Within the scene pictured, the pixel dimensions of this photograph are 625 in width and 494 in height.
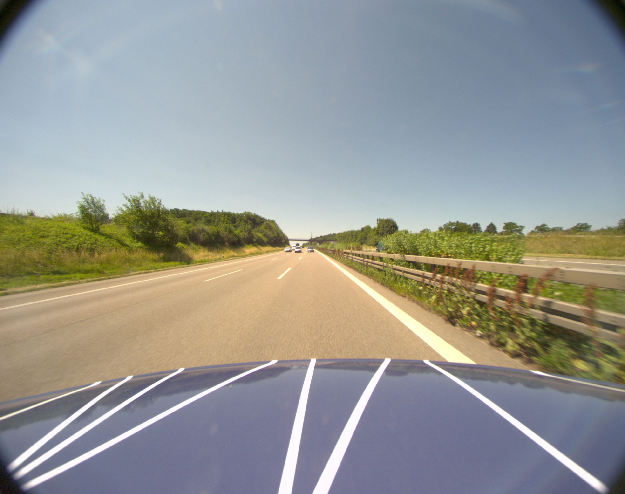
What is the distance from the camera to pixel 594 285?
4258 mm

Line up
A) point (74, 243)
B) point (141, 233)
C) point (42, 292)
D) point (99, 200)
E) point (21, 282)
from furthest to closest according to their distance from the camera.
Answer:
point (141, 233), point (99, 200), point (74, 243), point (21, 282), point (42, 292)

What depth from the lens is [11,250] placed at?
44.5 ft

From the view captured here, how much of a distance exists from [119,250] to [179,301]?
18.9m

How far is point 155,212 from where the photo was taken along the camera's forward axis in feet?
83.7

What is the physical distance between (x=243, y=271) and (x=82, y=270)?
11440mm

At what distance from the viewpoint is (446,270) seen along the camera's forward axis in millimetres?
5340

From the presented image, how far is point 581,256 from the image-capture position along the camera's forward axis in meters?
20.7

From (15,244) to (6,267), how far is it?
296cm

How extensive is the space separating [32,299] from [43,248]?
10044mm

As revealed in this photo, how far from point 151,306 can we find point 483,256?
10105mm

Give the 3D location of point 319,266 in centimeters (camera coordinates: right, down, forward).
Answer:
(45, 146, 1869)

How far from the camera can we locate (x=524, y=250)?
5.67 m

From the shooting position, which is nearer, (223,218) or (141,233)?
(141,233)

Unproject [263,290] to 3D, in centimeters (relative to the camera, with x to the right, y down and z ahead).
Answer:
(-199, 162, 861)

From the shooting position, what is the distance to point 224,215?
52.8 metres

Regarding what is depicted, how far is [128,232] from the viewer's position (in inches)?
1033

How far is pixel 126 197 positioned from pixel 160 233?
7433mm

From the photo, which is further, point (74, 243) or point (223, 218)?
point (223, 218)

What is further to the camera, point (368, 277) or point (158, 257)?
point (158, 257)

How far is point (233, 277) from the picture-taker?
42.4 ft

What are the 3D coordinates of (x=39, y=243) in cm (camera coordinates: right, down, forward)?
(-1920, -44, 1539)

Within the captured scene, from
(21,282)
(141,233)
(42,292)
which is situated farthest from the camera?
(141,233)
